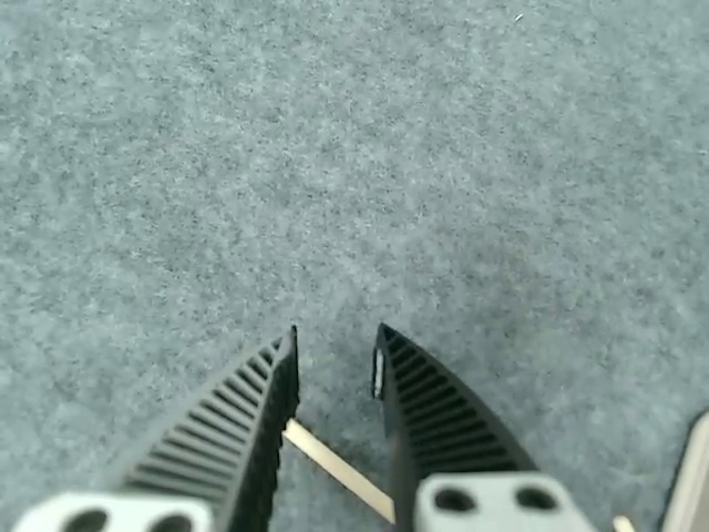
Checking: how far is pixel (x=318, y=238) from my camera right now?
Looks like 171 mm.

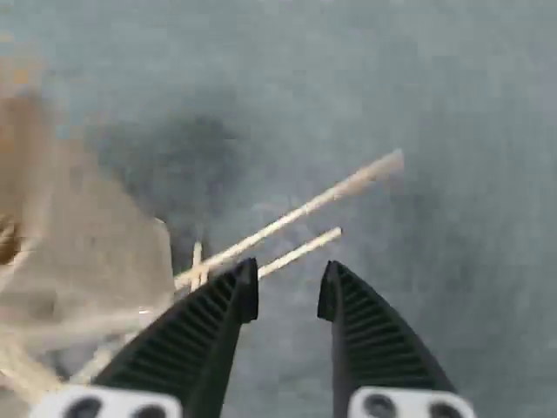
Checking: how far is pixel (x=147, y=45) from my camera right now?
Looks like 362 mm.

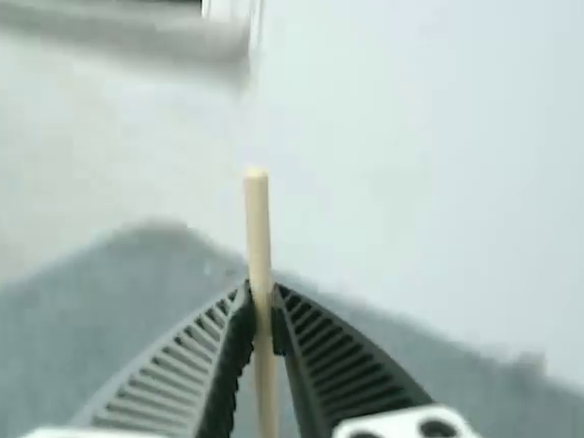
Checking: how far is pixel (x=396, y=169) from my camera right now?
Looks like 481 mm.

